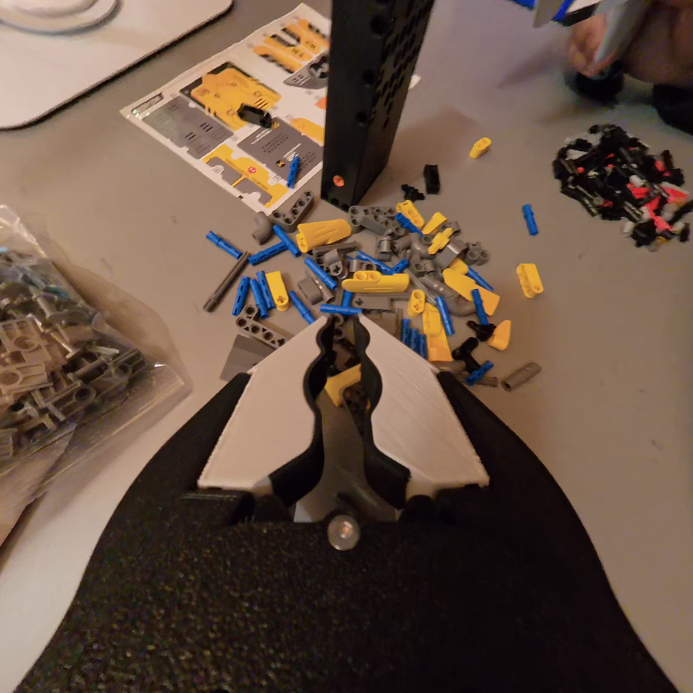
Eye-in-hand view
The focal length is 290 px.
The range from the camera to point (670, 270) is 213 mm.
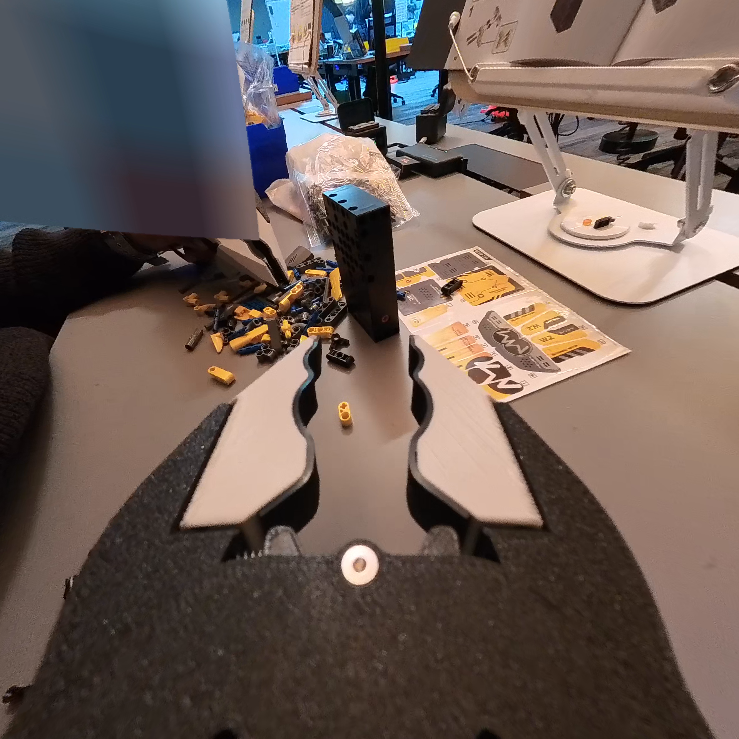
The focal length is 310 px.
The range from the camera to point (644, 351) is 222 mm.
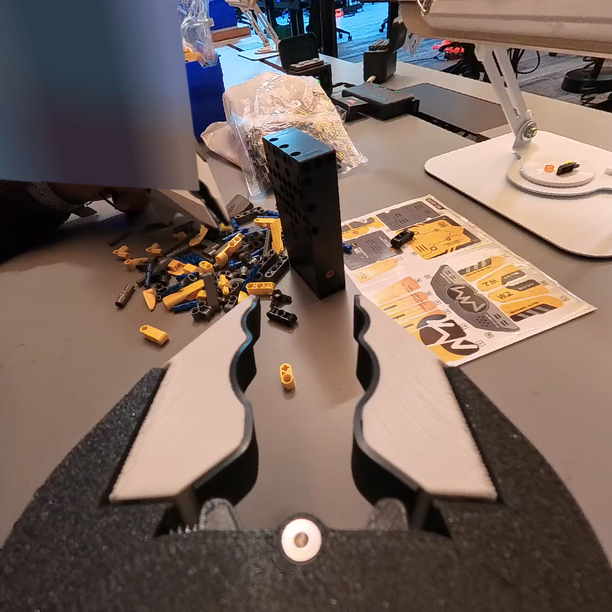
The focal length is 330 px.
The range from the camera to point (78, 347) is 259 mm.
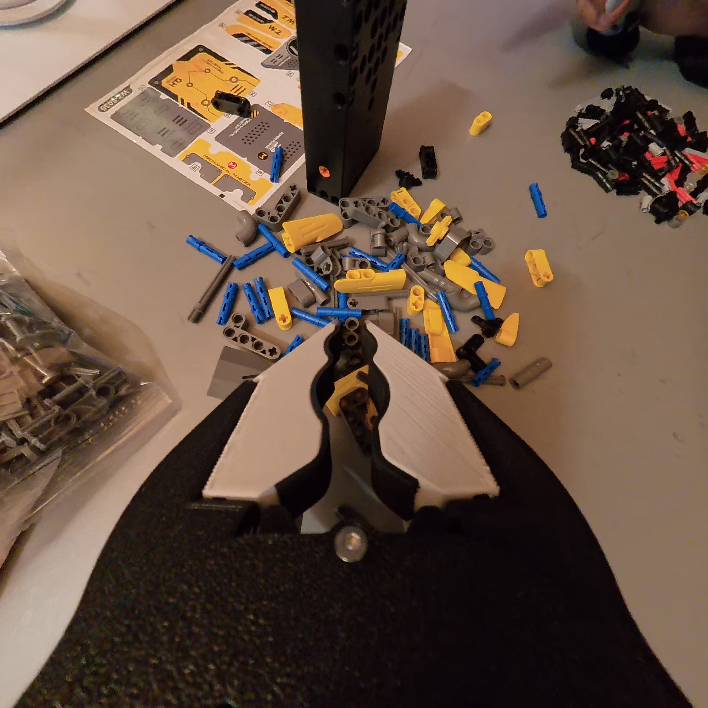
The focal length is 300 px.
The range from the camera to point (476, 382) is 154 mm.
